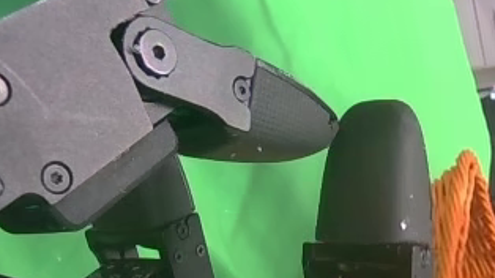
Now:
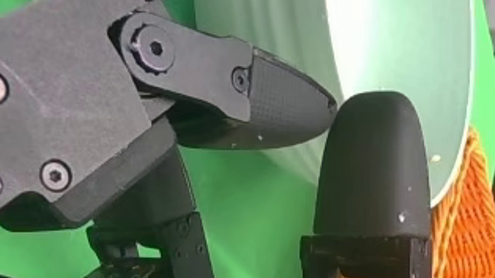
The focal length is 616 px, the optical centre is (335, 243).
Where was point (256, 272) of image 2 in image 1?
out of view
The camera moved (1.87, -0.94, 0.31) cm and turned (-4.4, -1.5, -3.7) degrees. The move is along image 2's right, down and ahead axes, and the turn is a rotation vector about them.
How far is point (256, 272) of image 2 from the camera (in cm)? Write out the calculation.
In image 1: out of view, so can't triangulate
Estimated depth: about 32.7 cm
